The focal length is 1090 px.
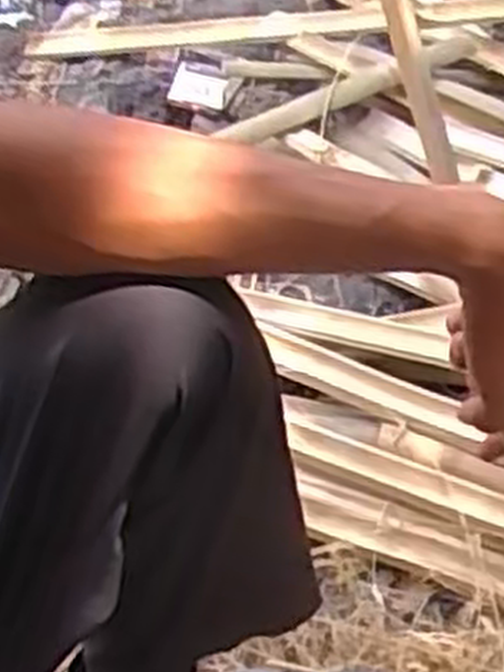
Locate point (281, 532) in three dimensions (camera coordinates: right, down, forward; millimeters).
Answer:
(19, 124, 679)

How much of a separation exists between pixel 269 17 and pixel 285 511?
73.2 centimetres

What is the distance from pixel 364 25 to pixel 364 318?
392 millimetres

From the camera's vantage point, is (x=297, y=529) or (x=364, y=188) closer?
(x=364, y=188)

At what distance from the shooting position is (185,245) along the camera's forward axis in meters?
0.492

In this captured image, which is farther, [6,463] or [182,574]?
[182,574]

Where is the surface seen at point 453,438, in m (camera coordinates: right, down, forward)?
(0.178, 0.091, 0.952)

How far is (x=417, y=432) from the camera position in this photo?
0.964 metres

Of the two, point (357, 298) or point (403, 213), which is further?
point (357, 298)

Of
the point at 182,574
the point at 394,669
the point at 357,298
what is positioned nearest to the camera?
the point at 182,574

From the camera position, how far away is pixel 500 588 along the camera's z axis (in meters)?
0.905

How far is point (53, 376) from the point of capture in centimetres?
50.5

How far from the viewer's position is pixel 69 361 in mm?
503

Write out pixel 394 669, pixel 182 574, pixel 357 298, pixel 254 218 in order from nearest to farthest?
1. pixel 254 218
2. pixel 182 574
3. pixel 394 669
4. pixel 357 298

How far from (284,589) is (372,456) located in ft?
0.883

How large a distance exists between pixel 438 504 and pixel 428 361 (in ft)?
0.454

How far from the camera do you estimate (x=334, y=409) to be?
3.259 feet

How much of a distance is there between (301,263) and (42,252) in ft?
0.408

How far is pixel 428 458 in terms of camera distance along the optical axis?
3.117 feet

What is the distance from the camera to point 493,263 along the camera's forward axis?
0.524m

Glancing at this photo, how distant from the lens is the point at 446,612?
902 mm

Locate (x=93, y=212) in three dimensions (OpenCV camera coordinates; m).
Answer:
(-0.069, -0.054, 0.481)

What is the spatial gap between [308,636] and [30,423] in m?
0.474
